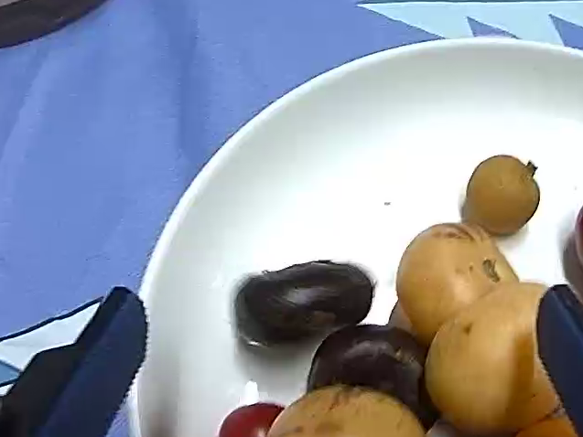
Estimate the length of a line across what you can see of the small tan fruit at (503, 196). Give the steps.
Real size ≈ 2.8 cm
Edge pixels: (466, 183), (536, 209)
Apparent size = √((536 - 466)² + (209 - 183)²) = 75 px
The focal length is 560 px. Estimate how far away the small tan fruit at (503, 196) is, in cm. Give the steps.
Distance = focal length · real size / apparent size = 560 · 2.8 / 75 = 20.9 cm
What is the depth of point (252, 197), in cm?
20.4
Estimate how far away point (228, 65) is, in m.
0.284
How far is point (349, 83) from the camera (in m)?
0.224
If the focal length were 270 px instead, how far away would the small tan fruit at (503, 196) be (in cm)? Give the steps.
Distance = focal length · real size / apparent size = 270 · 2.8 / 75 = 10.1 cm
